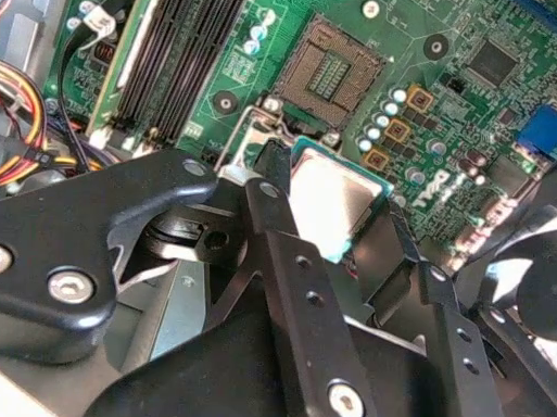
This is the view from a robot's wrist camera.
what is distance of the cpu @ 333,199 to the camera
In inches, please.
5.8 in

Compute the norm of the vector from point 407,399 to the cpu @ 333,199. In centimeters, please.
8.2 cm

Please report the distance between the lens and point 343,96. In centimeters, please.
21.5 cm

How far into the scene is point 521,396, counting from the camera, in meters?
0.097 m

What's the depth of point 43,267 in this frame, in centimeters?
6.5 cm

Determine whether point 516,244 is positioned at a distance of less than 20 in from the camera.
Yes

